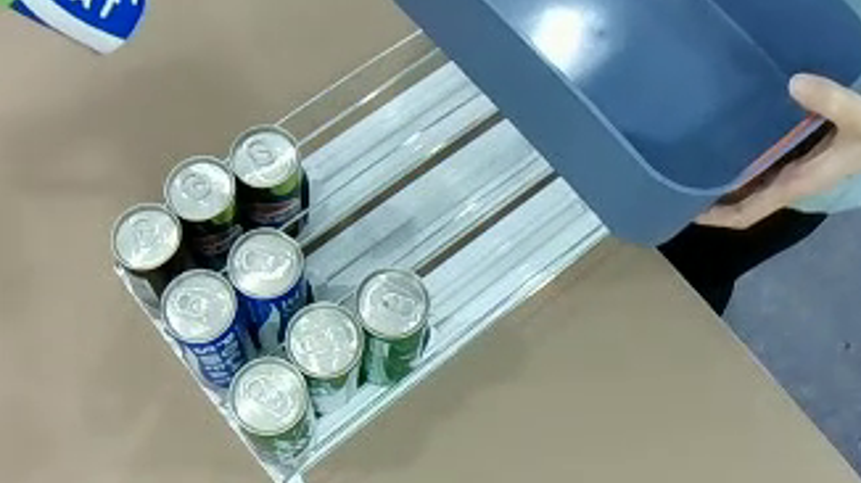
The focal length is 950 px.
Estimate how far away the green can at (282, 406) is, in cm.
61.6
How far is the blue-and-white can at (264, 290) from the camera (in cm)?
64.3
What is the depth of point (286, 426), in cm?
60.4
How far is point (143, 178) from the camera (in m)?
0.80
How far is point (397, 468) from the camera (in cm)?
74.0
